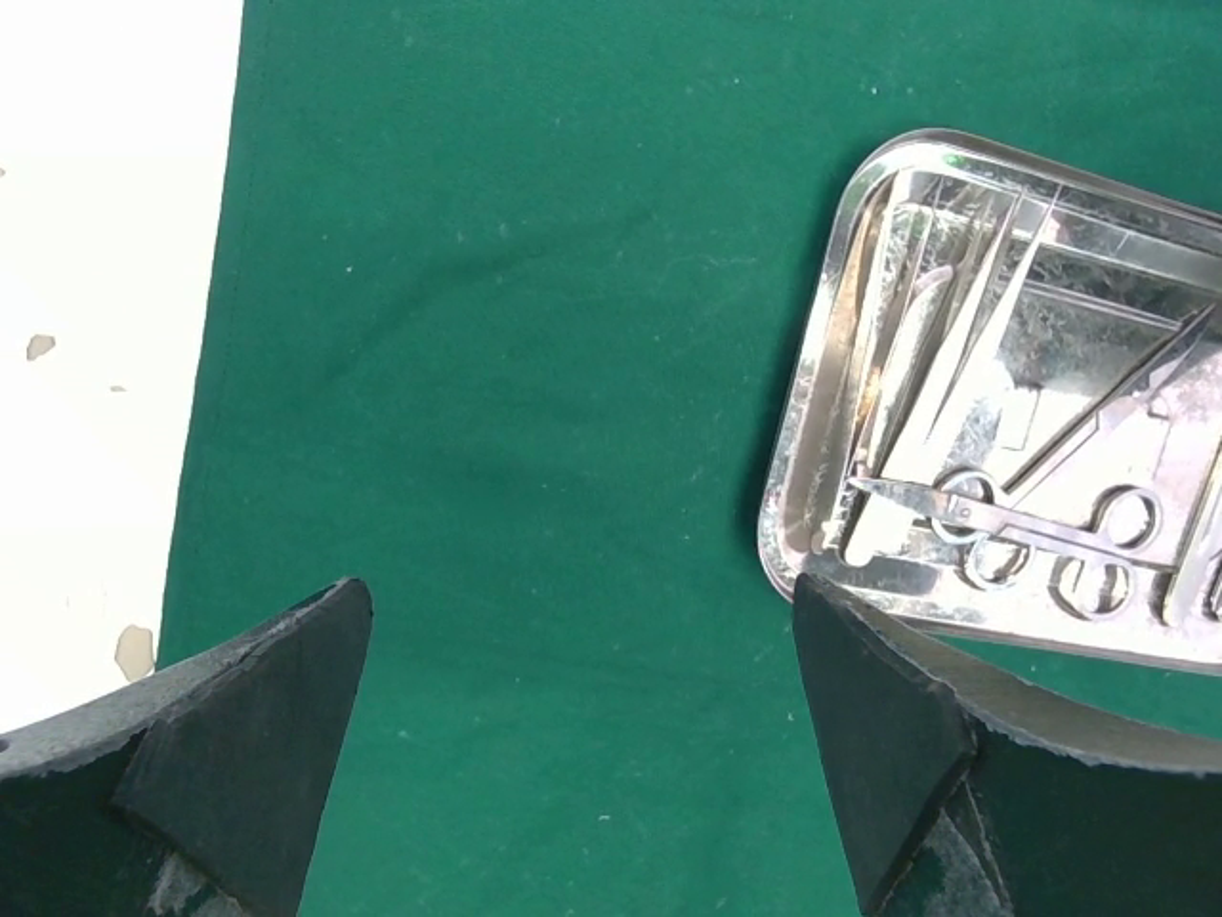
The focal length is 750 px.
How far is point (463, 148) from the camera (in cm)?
22.0
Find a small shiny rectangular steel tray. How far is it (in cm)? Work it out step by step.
Location: (1007, 377)
Opposite edges: (980, 637), (1086, 175)
Apparent size = sqrt((1086 - 980)^2 + (637 - 175)^2) = 474 px
Actual size: about 16.9 cm
Depth = focal length * actual size / apparent size = 750 * 16.9 / 474 = 26.7 cm
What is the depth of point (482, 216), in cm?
22.5
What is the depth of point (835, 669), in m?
0.12
